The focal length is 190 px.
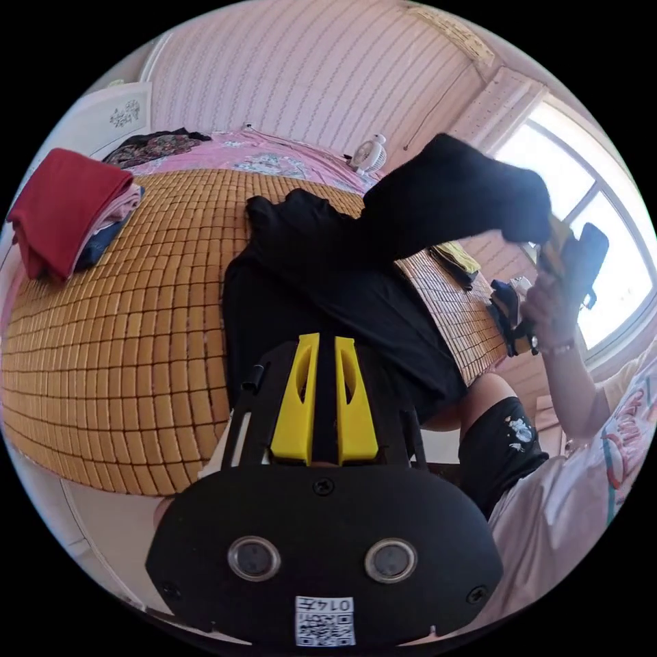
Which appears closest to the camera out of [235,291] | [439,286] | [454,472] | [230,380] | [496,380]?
[230,380]

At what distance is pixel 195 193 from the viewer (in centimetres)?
32.3

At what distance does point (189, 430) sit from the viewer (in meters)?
0.155

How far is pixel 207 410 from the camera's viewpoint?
17.3 centimetres

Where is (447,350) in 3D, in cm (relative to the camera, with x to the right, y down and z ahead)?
(25.6, 3.1, 38.0)

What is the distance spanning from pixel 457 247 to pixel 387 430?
102.3 centimetres

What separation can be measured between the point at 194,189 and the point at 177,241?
239 mm

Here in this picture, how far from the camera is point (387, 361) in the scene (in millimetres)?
310

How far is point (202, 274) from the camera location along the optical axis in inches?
9.50

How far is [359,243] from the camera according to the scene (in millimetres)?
442

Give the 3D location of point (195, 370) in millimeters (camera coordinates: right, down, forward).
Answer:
(-155, 40, 185)

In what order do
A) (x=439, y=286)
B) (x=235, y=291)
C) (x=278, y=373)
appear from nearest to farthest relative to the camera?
(x=278, y=373) → (x=235, y=291) → (x=439, y=286)

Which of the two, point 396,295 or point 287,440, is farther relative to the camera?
point 396,295

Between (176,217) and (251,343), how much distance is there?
0.332 m

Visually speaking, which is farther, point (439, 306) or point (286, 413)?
point (439, 306)

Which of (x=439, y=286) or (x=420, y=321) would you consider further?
(x=439, y=286)

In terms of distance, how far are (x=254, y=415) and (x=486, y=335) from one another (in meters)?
0.757

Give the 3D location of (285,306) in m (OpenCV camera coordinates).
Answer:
(-0.066, -0.043, 0.272)

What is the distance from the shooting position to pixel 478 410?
1.195 feet

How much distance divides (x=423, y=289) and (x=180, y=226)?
0.581 meters

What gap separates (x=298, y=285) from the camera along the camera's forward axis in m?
0.298

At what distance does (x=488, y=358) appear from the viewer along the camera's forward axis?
482 mm
